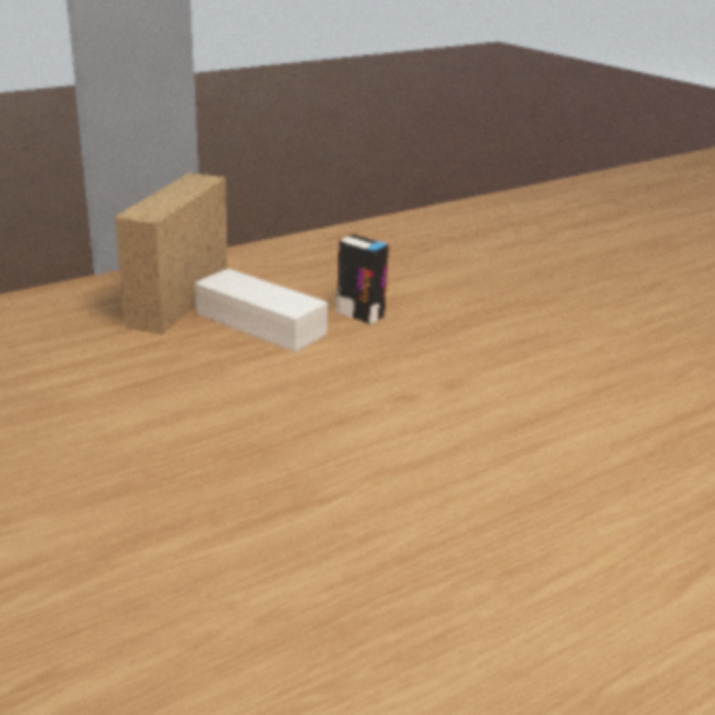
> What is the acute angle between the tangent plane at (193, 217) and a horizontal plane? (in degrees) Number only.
90
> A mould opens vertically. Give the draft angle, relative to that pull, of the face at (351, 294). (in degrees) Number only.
0
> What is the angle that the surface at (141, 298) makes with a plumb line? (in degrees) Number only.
0
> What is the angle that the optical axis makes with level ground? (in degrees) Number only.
27
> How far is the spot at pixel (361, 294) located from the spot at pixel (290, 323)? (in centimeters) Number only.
7
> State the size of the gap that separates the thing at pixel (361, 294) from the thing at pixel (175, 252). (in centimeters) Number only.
10
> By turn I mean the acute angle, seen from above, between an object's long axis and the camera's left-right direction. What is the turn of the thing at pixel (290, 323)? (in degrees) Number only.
36
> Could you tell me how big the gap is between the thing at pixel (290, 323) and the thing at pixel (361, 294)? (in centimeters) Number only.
3
